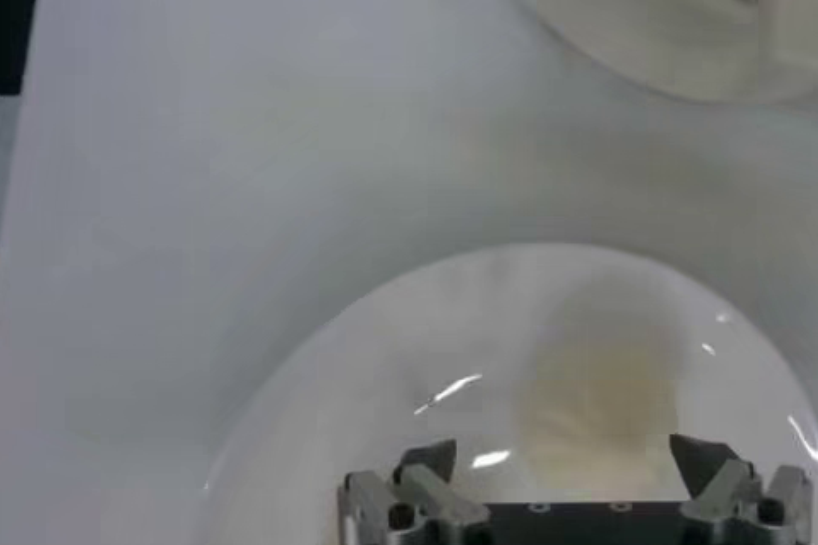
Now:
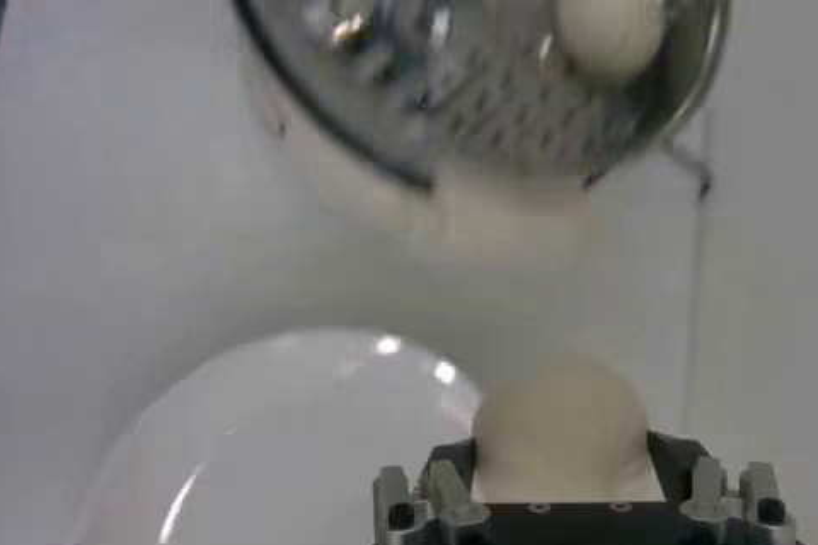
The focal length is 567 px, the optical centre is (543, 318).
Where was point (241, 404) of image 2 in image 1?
[424, 362]
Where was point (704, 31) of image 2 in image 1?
out of view
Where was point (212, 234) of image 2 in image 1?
[384, 95]
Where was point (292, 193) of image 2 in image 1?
[499, 34]
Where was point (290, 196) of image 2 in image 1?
[496, 39]
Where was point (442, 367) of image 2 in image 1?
[722, 318]
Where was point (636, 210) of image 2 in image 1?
out of view
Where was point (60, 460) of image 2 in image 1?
[180, 431]
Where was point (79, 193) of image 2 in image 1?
[200, 26]
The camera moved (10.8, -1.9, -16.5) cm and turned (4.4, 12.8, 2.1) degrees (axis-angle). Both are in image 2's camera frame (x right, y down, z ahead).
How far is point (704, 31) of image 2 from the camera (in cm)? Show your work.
In image 1: out of view, so can't triangulate
Depth by eye ≈ 35.4 cm
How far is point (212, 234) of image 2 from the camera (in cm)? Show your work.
In image 1: (384, 95)
Lens distortion: small
Without the rotation = (384, 95) rotated by (-4.4, -12.8, -2.1) degrees = (234, 134)
Parallax in y = 134 - 234 = -100 px
Pixels from centre = 134 - 318 = -184 px
Depth = (focal length × move down - pixels from centre × move ahead) / parallax = (567 × (-1.9) - (-184) × (-16.5)) / (-100) = (-1077.3 - 3036) / (-100) = -4113.3 / (-100) = 41.1 cm
